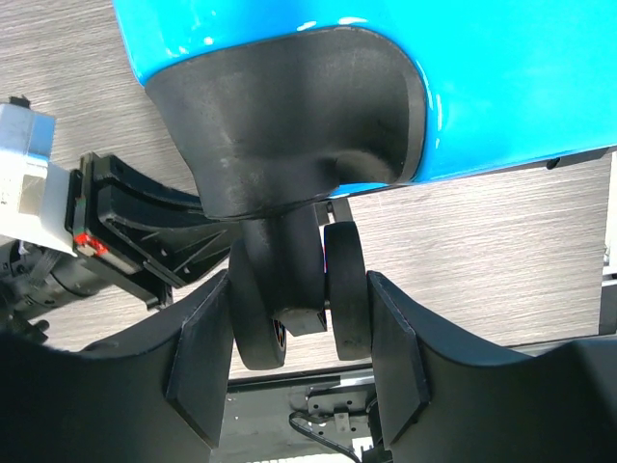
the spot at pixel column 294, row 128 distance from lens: 0.102m.
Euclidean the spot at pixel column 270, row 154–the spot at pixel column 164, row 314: 0.050m.
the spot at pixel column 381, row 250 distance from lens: 0.399m.
